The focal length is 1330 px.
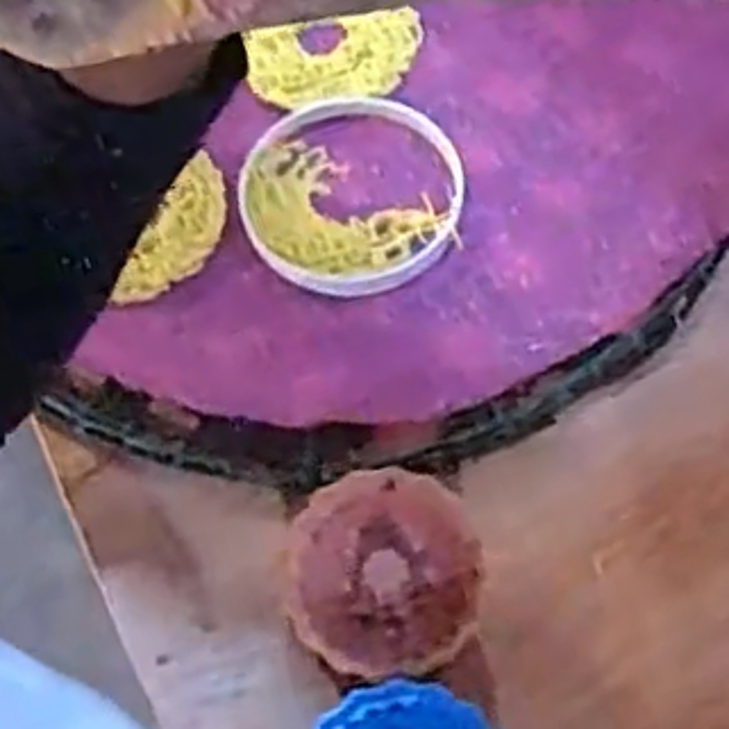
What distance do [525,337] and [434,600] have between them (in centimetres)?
10.9

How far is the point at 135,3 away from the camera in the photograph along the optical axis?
19.1cm

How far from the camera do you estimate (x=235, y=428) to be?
493 mm

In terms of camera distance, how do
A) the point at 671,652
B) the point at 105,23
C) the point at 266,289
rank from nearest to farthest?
the point at 105,23 → the point at 671,652 → the point at 266,289

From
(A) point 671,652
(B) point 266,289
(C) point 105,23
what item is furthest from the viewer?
(B) point 266,289

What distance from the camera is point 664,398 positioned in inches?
19.23

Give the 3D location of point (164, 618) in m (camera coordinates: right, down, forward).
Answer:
(-0.069, 0.087, 0.474)

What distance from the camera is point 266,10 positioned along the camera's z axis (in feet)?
0.601

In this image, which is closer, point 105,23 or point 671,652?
point 105,23

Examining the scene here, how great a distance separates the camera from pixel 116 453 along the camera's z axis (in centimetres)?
49.7

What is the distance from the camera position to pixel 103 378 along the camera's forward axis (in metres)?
0.503

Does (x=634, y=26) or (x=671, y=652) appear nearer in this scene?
(x=671, y=652)

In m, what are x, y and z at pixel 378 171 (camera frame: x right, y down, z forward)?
(0.006, -0.079, 0.534)

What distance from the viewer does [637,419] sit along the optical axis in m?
0.487

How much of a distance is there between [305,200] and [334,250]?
1.12 inches

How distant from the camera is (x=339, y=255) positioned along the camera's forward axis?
20.38 inches

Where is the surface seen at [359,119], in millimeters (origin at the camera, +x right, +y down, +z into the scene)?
(-2, -102, 545)

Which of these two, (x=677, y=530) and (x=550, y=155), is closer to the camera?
(x=677, y=530)

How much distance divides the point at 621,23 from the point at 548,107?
0.050 meters

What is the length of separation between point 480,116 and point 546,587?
19.6 centimetres

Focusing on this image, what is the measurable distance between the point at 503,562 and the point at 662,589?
55 millimetres

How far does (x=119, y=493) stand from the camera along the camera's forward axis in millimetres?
493

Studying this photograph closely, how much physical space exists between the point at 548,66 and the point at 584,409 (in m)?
0.153
